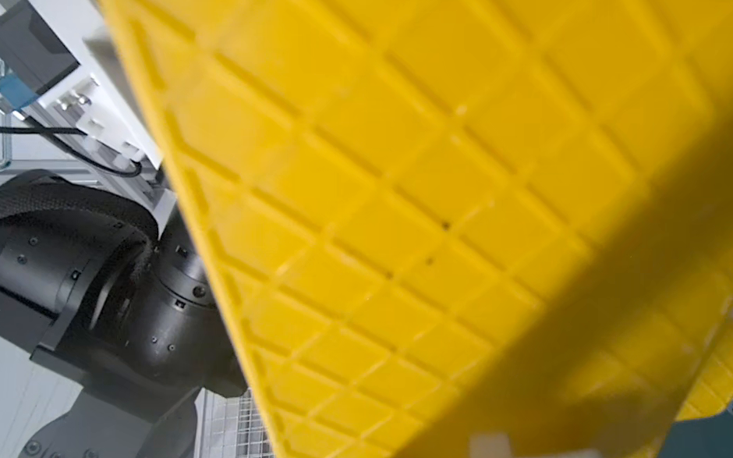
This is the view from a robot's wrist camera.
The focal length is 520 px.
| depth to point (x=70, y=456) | 281 mm |
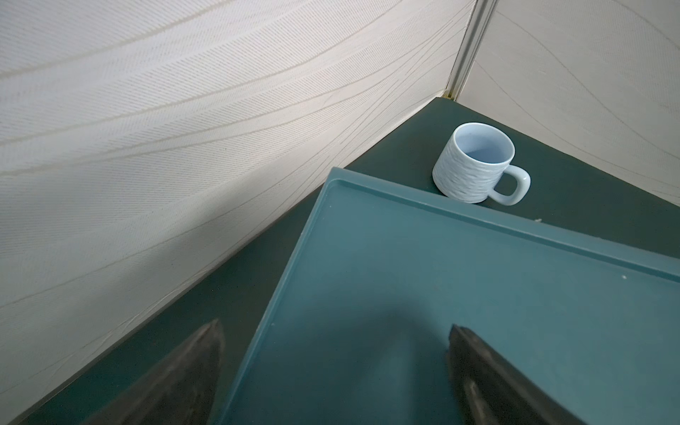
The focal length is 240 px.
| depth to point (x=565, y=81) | 439 mm |
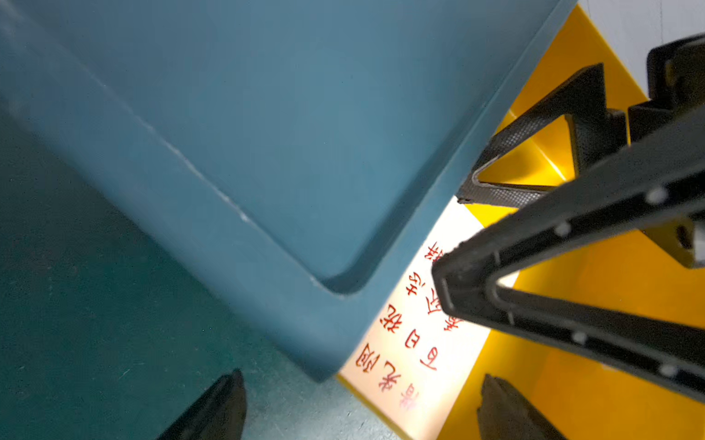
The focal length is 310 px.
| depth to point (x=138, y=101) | 61 mm |
